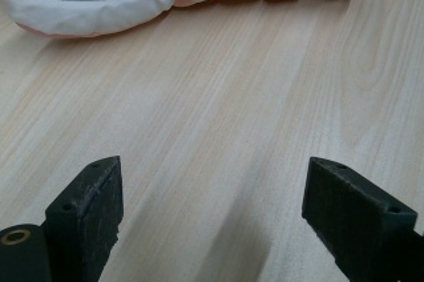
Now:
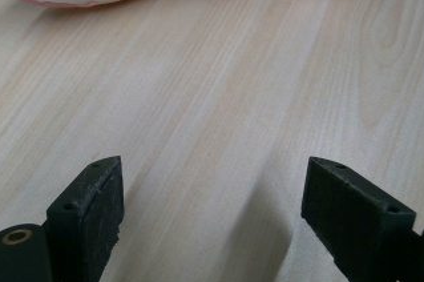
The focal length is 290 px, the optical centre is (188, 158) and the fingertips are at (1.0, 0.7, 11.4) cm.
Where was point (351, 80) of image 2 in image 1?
[334, 103]
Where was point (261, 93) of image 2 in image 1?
[250, 115]
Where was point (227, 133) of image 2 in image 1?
[219, 153]
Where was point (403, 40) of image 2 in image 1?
[381, 66]
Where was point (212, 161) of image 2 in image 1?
[204, 178]
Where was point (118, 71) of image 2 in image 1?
[119, 95]
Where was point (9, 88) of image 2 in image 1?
[18, 111]
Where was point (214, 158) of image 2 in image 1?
[207, 176]
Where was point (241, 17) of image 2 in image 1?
[231, 46]
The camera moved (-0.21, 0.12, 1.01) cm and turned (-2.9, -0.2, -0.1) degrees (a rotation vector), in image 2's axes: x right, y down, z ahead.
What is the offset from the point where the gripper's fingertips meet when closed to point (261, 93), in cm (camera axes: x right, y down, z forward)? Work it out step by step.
Same point in image 1: (250, 115)
Lens distortion: small
With the camera's turn undone = (250, 115) rotated by (2.9, 0.2, 0.1) degrees = (252, 100)
Parallax in x = 252 - 261 = -9 px, too small to triangulate
Depth ~ 13.4 cm
Right of the camera = (x - centre x) * depth / focal length = (261 - 188) * 13.4 / 290 = 3.4 cm
Down from the camera = (y - centre y) * depth / focal length = (93 - 158) * 13.4 / 290 = -3.0 cm
Offset = (right, down, depth) - fingertips = (3.4, -3.0, 13.4) - (1.0, 0.7, 11.4) = (2.4, -3.7, 2.0) cm
Between the fingers? no
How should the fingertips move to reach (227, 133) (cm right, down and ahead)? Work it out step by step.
Same point in image 1: (219, 153)
Lens distortion: small
With the camera's turn undone = (219, 153) rotated by (2.9, 0.2, 0.1) degrees = (220, 138)
Parallax in x = 220 - 227 = -7 px, too small to triangulate
Depth ~ 12.5 cm
Right of the camera = (x - centre x) * depth / focal length = (227 - 188) * 12.5 / 290 = 1.7 cm
Down from the camera = (y - centre y) * depth / focal length = (133 - 158) * 12.5 / 290 = -1.1 cm
Offset = (right, down, depth) - fingertips = (1.7, -1.1, 12.5) - (1.0, 0.7, 11.4) = (0.7, -1.8, 1.1) cm
Between the fingers? no
